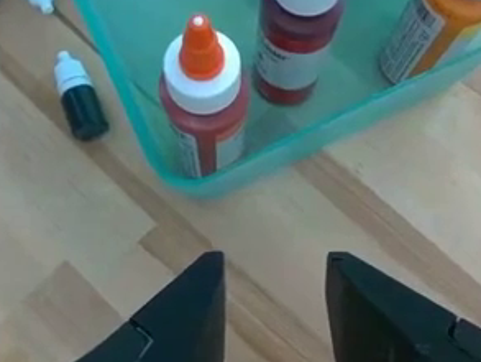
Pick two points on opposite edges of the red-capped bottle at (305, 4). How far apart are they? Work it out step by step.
Actual size ≈ 3.2 cm
Opposite edges: (262, 1), (343, 8)
Apparent size = √((343 − 262)² + (8 − 1)²) = 81 px
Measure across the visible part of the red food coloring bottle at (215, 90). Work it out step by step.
Actual size ≈ 3.2 cm
Opposite edges: (162, 106), (246, 82)
Apparent size = √((246 − 162)² + (106 − 82)²) = 87 px
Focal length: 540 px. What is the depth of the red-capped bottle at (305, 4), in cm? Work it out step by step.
Depth = focal length × actual size / apparent size = 540 × 3.2 / 81 = 21.3 cm
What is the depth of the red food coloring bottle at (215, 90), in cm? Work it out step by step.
Depth = focal length × actual size / apparent size = 540 × 3.2 / 87 = 19.9 cm
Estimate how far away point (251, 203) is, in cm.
27.2
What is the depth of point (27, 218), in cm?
26.9
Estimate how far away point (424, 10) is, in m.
0.231
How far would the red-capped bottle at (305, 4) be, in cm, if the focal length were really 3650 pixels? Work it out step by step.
Depth = focal length × actual size / apparent size = 3650 × 3.2 / 81 = 144.2 cm
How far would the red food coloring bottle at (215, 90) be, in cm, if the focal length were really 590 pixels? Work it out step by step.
Depth = focal length × actual size / apparent size = 590 × 3.2 / 87 = 21.7 cm
